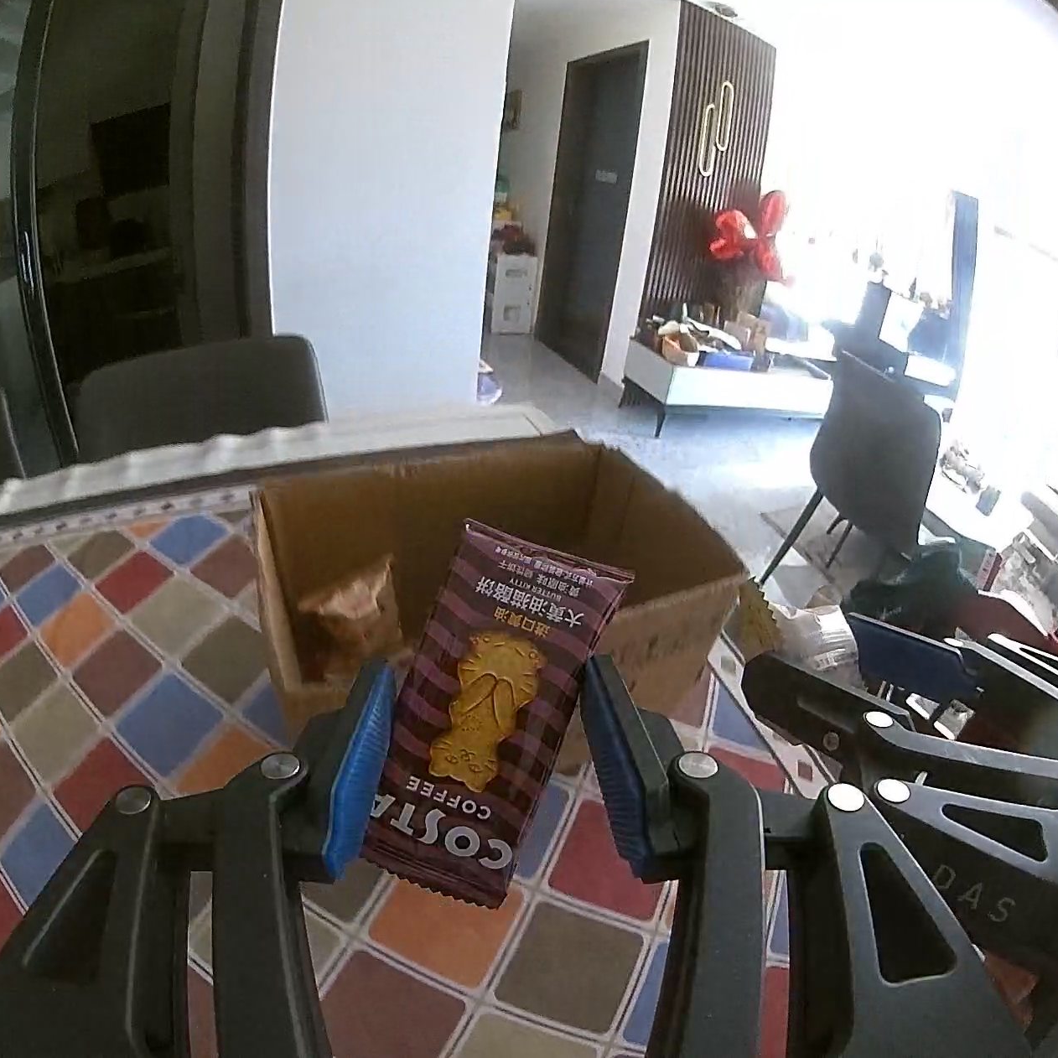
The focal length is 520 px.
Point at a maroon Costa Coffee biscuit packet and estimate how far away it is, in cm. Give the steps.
Location: (485, 703)
Endpoints: (404, 681), (561, 743)
Apparent size = √((561 − 404)² + (743 − 681)²) = 169 px
Actual size ≈ 3.9 cm
Distance from the camera = focal length × actual size / apparent size = 520 × 3.9 / 169 = 12.0 cm
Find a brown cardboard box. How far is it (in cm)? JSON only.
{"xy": [560, 492], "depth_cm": 35.1}
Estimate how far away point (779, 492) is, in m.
2.110
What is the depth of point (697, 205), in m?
2.029
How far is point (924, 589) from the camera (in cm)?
44.0
